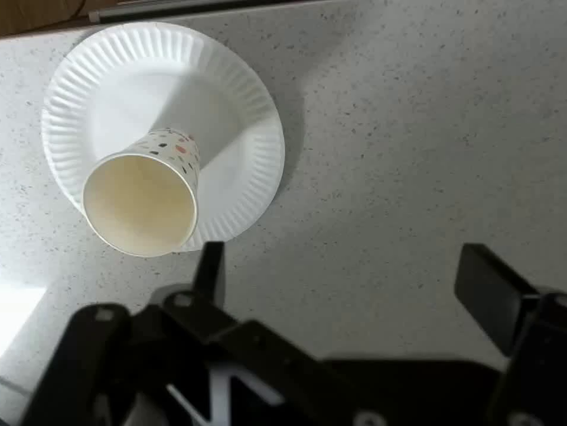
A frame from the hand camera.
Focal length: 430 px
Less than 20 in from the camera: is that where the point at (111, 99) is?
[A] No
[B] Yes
B
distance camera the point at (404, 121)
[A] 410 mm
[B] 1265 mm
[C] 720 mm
A
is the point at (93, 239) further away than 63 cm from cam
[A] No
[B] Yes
A
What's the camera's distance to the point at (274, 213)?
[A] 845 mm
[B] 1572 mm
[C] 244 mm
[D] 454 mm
D
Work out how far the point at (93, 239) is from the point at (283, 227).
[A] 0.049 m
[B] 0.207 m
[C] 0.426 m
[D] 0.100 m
B
